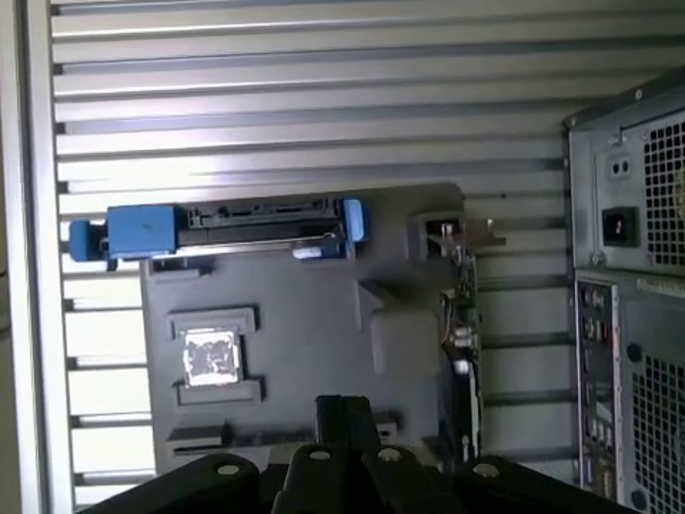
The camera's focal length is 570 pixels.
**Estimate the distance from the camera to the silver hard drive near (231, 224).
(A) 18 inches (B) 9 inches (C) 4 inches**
(B) 9 inches

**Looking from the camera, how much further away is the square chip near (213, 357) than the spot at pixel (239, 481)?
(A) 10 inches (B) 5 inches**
(A) 10 inches

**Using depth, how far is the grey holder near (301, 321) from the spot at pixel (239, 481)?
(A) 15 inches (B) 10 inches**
(B) 10 inches

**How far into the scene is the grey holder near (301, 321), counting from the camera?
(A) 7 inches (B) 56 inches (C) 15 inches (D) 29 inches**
(C) 15 inches

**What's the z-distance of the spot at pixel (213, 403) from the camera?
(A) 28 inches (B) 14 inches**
(B) 14 inches

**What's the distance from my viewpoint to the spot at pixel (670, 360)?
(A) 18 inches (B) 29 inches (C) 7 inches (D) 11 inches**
(D) 11 inches

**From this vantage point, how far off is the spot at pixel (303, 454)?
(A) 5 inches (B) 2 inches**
(A) 5 inches

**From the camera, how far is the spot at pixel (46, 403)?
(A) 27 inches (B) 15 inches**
(B) 15 inches

